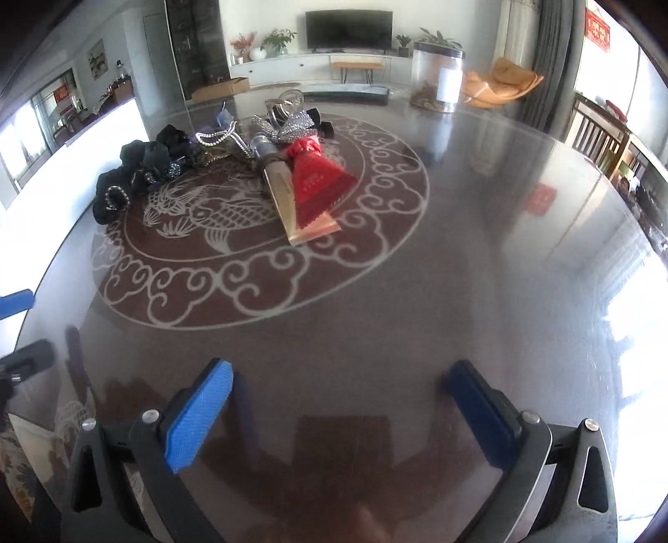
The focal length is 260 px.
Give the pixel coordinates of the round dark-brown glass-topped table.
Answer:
(501, 251)

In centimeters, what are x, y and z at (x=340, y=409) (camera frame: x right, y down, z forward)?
(0.1, 5.5, 10.8)

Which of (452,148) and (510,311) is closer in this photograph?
(510,311)

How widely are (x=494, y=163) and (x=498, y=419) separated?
0.285m

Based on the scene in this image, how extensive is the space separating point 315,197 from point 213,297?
87 millimetres

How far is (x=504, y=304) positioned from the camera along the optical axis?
134 millimetres

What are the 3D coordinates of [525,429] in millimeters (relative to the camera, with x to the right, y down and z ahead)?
(59, 44, 55)

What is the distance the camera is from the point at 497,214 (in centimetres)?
18.1

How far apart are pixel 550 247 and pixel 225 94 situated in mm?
3142

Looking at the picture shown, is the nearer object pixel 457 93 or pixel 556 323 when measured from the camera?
pixel 556 323

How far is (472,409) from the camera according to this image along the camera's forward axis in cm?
8.3

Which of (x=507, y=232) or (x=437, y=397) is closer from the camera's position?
(x=437, y=397)

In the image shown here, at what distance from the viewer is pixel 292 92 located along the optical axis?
22.1 centimetres

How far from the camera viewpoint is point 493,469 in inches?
3.30

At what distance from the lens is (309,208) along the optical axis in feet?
0.503

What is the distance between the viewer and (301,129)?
0.224m

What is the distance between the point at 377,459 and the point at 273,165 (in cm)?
20.8

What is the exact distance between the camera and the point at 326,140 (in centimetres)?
24.7
